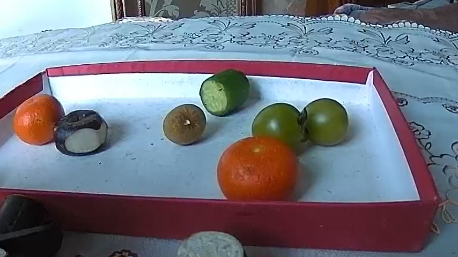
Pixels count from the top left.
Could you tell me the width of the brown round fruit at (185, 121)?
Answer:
30 mm.
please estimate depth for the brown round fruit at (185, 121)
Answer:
265 mm.
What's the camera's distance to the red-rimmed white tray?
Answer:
241 mm.
